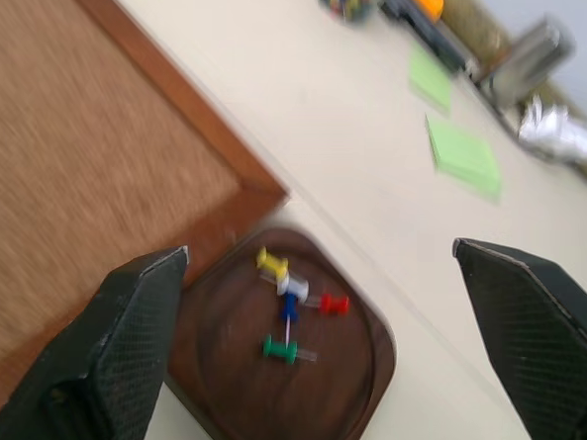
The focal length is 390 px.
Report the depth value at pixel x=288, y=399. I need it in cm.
15.2 cm
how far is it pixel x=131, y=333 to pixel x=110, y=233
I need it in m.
0.083 m
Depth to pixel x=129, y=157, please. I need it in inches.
6.2 in
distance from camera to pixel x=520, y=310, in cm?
7.5 cm
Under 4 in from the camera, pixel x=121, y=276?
Yes
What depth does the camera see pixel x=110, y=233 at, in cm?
13.9 cm
